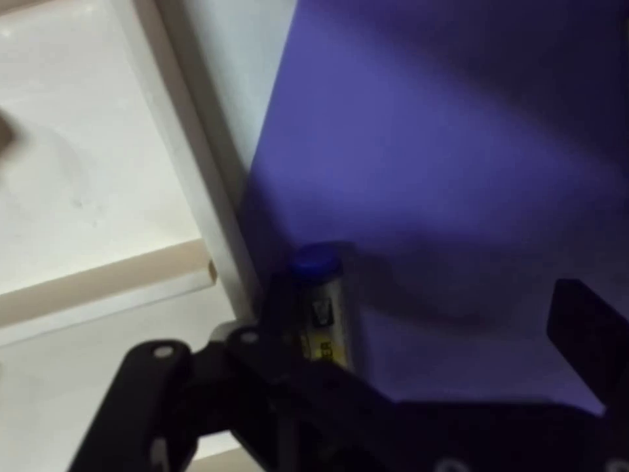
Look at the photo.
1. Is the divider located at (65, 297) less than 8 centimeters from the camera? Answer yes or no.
No
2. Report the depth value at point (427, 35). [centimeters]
Estimated at 14.7 centimeters.
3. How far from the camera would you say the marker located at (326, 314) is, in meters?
Around 0.160 meters.
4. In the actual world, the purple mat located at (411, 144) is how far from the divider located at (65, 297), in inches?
It's about 4.8 inches.
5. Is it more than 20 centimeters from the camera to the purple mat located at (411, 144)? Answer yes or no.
No
